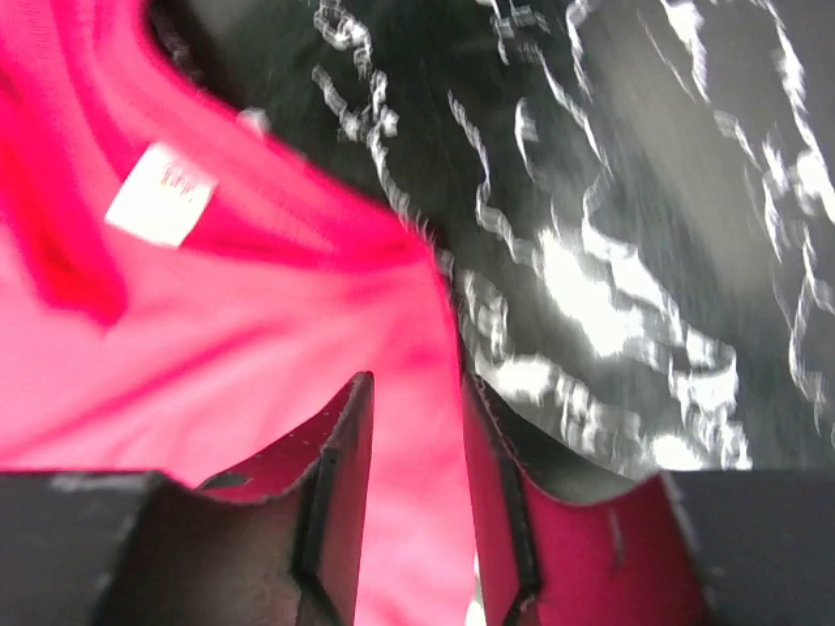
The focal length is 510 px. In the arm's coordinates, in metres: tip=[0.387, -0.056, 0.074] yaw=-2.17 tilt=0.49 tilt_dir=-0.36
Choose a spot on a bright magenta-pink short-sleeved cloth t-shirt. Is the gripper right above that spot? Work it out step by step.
Bright magenta-pink short-sleeved cloth t-shirt: pixel (197, 354)
Spot straight below the gripper: (439, 300)
Error right in the image ~ -0.114 m
Error up in the image ~ -0.032 m
Image right, in the arm's axes = (cos(yaw), sin(yaw)) = (cos(-2.17), sin(-2.17)) = (-0.564, -0.826)
Image up, in the arm's axes = (-sin(yaw), cos(yaw)) = (0.826, -0.564)
Move = error right * image right + error up * image up = -0.114 * (-0.564, -0.826) + (-0.032) * (0.826, -0.564) = (0.038, 0.112) m
New position = tip + move = (0.387, -0.056) + (0.038, 0.112) = (0.425, 0.056) m
Distance to move = sqrt(0.038**2 + 0.112**2) = 0.118 m
Lined up (within 0.02 m)? 0.118 >= 0.02, so no
